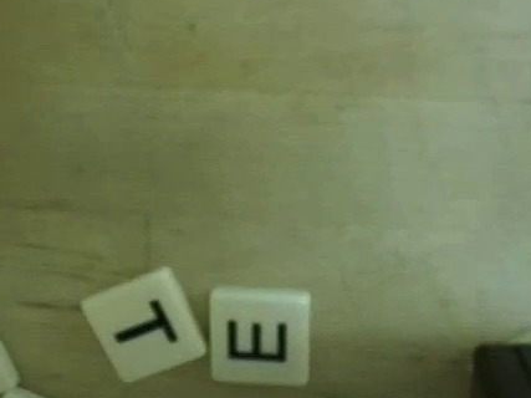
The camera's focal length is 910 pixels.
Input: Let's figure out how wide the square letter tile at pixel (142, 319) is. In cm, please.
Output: Something like 1.9 centimetres.
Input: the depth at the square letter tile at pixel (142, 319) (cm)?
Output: Estimated at 17.5 centimetres.
